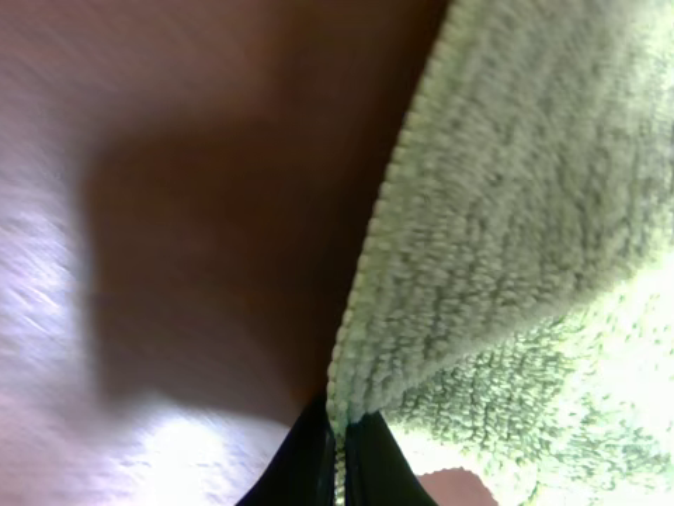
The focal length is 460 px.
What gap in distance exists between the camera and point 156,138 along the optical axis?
0.228 feet

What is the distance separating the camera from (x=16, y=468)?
0.083m

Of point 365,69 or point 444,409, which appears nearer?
point 365,69

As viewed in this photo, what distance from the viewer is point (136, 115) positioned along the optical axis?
6.8 centimetres

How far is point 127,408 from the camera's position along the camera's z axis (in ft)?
0.277

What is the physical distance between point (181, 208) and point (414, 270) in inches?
1.69

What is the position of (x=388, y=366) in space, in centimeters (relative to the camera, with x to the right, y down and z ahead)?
(1.0, 2.2, 8.9)

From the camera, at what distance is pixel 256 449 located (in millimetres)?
94

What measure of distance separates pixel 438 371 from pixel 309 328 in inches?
1.11

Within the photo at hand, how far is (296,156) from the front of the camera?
76 mm

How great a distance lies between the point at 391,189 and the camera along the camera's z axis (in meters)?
0.082

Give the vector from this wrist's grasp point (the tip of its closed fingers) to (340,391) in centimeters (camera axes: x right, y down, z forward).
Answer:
(0.2, -0.7, -0.7)

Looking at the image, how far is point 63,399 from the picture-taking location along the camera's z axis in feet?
0.265

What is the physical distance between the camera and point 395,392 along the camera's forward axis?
0.091 metres

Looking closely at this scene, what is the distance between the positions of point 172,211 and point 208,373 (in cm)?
3.2

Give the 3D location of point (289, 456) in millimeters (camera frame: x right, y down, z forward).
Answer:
(-7, 29, 66)

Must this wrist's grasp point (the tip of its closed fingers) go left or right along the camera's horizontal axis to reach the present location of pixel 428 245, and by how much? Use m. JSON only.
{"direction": "right", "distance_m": 0.018}

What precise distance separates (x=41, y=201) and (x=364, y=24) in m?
0.057

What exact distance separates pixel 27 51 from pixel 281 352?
62 mm

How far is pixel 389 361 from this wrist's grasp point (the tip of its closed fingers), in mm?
18

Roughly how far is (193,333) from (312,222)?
3.0 cm

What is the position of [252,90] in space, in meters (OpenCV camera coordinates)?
(-0.013, -0.025, 0.071)

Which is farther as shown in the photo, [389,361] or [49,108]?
[389,361]
